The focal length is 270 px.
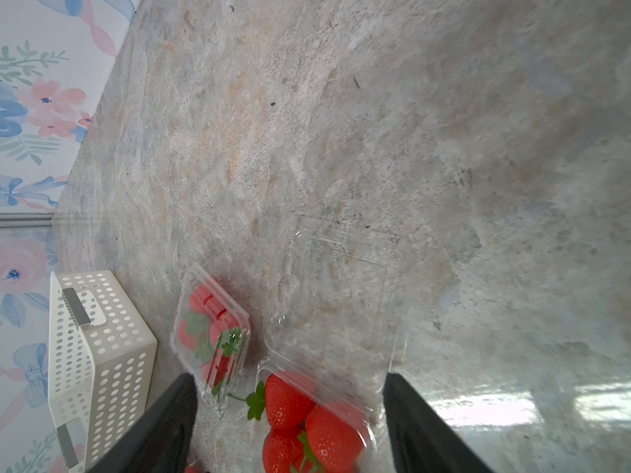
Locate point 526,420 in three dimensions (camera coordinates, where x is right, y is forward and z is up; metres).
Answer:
(0.112, 0.152, -0.092)

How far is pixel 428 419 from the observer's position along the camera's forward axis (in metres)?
0.07

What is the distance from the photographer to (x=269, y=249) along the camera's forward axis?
0.804 ft

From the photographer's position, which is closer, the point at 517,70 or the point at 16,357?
the point at 517,70

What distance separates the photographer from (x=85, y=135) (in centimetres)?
53.6

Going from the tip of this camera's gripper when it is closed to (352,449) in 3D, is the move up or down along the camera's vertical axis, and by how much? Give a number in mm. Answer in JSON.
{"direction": "down", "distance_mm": 85}

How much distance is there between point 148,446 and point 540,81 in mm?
209

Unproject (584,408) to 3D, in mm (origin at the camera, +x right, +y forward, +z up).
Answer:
(130, 140, -78)

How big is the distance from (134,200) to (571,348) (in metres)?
0.49

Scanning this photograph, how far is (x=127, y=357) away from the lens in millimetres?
336

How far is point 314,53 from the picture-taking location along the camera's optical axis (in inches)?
8.15

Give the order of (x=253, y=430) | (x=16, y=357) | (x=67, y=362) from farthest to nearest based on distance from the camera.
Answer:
1. (x=16, y=357)
2. (x=67, y=362)
3. (x=253, y=430)

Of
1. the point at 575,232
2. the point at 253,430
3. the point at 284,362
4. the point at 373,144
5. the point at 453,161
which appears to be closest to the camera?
the point at 575,232

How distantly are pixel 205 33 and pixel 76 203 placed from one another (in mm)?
519

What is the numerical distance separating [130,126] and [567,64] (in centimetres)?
48.0

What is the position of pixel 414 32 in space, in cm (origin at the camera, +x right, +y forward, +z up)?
(6.0, 16.9, 11.7)

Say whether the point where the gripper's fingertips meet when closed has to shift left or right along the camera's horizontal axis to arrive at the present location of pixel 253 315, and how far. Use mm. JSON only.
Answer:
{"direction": "left", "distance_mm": 56}

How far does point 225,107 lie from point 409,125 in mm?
187

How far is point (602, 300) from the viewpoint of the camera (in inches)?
5.31

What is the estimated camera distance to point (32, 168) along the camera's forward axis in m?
0.55

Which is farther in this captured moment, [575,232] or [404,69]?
[404,69]

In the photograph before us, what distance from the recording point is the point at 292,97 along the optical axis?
22.1cm

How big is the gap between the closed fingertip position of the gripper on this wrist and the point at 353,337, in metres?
0.12

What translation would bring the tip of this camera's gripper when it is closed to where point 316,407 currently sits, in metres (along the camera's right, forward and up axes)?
(0.007, 0.110, -0.072)

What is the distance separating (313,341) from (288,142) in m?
0.16

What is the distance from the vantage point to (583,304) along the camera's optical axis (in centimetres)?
13.8
